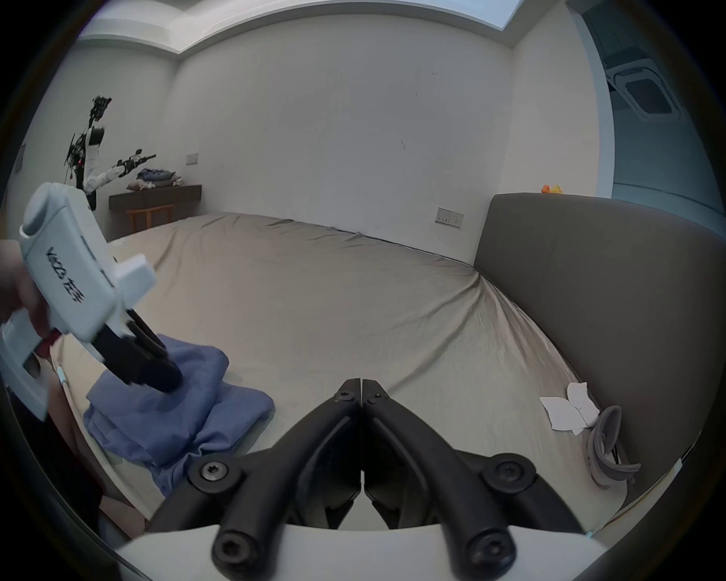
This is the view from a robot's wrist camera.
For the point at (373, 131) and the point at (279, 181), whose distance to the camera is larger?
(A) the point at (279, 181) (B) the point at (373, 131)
(A) the point at (279, 181)
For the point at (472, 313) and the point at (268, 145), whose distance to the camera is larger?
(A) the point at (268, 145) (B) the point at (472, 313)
(A) the point at (268, 145)
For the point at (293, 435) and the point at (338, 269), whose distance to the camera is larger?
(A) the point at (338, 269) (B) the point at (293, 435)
(A) the point at (338, 269)
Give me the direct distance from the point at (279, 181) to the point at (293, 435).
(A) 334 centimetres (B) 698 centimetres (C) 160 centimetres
(C) 160 centimetres
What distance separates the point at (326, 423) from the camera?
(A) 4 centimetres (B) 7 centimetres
(B) 7 centimetres
